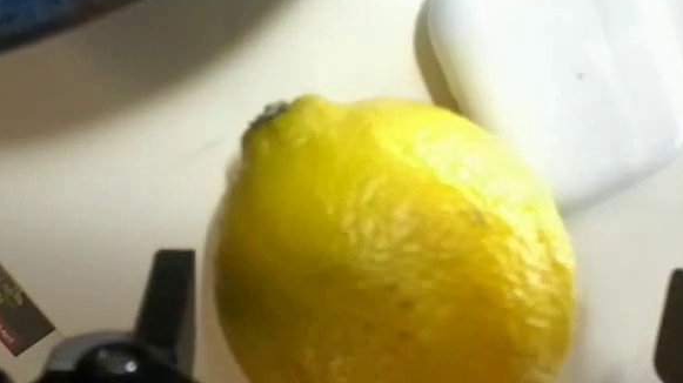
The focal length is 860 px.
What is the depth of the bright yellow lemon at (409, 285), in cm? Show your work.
True span ~ 6.4 cm
Endpoints: (214, 279), (575, 291)
Span in the image = sqrt((575 - 214)**2 + (291 - 279)**2) = 361 px
Depth = focal length * true span / span in the image = 860 * 6.4 / 361 = 15.2 cm
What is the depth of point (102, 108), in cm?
18.8
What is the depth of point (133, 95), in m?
0.187
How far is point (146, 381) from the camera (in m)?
0.111
